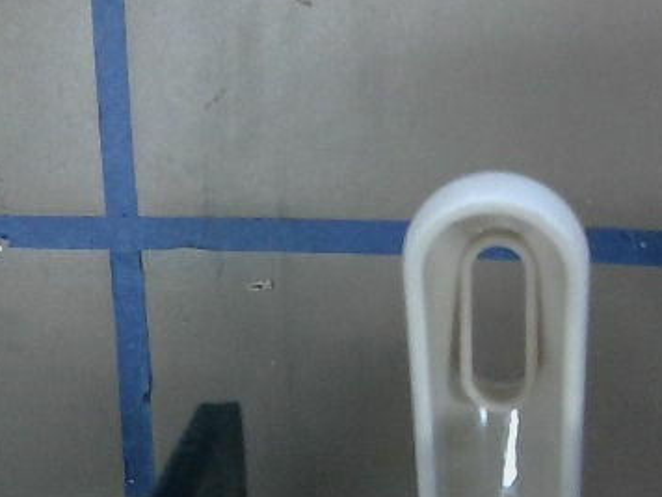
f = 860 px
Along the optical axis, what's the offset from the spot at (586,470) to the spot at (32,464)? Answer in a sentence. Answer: Subtracting the depth of the spot at (586,470) from that of the spot at (32,464) gives 4.2 centimeters.
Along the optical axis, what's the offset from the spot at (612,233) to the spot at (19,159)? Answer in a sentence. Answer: Subtracting the depth of the spot at (612,233) from that of the spot at (19,159) gives 3.9 centimeters.
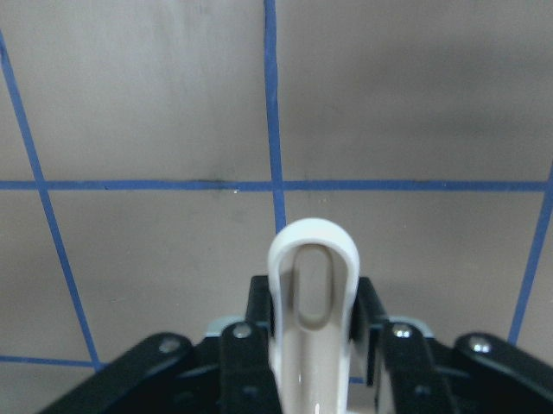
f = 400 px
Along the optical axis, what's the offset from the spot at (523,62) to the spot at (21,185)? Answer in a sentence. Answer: Subtracting the depth of the spot at (523,62) from that of the spot at (21,185) gives 8.6 centimeters.
